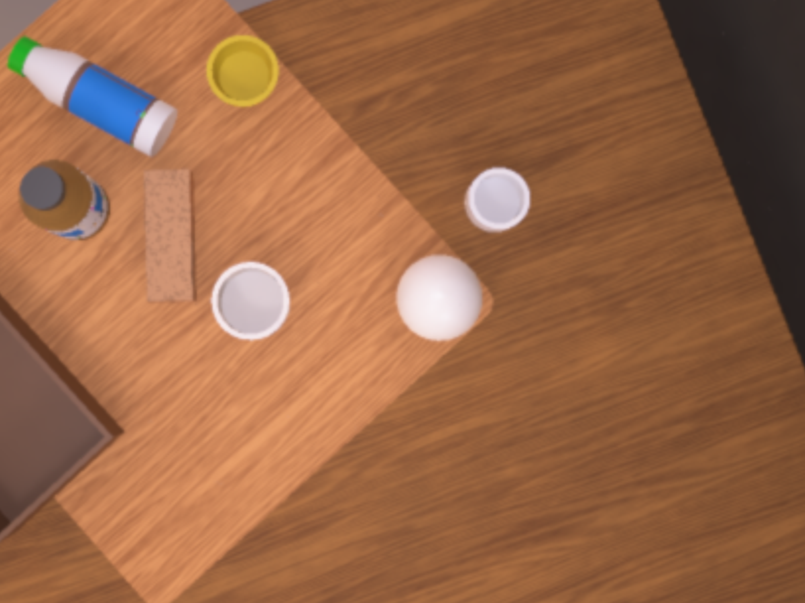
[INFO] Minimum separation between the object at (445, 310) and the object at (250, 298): 8.4 cm
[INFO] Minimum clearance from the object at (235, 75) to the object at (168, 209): 6.1 cm
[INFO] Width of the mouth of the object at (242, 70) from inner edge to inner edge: 4.9 cm
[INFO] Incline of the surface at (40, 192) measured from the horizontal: 0°
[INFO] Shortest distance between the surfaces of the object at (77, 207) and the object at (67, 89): 3.8 cm
